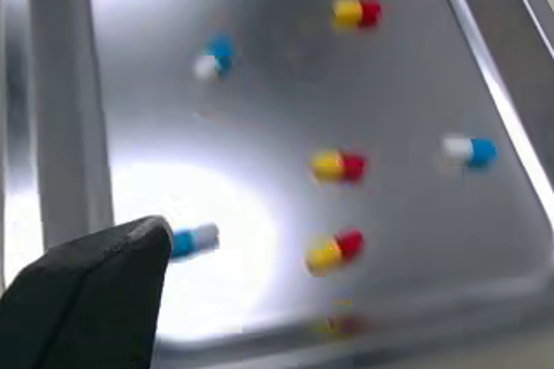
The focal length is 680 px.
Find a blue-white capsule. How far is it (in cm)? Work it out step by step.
Location: (466, 151)
Edges: (441, 148), (496, 155)
Size in the image = sqrt((496 - 441)^2 + (155 - 148)^2) = 55 px
True size: about 2.1 cm
Distance from the camera = focal length * true size / size in the image = 680 * 2.1 / 55 = 26.0 cm
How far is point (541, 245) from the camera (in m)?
0.24
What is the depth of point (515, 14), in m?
0.28
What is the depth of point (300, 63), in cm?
26.6
